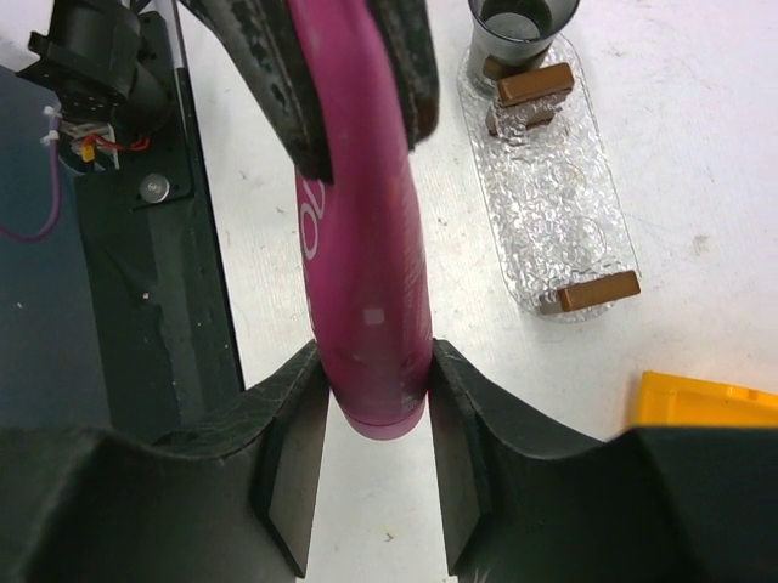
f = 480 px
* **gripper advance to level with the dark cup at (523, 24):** 36.4 cm.
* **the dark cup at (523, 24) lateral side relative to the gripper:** Right.
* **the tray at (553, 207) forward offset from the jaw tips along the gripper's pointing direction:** 26.2 cm.
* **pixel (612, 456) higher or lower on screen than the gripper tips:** Lower.
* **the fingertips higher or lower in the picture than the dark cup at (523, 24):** Lower.
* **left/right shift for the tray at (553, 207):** Right: 15.8 cm.
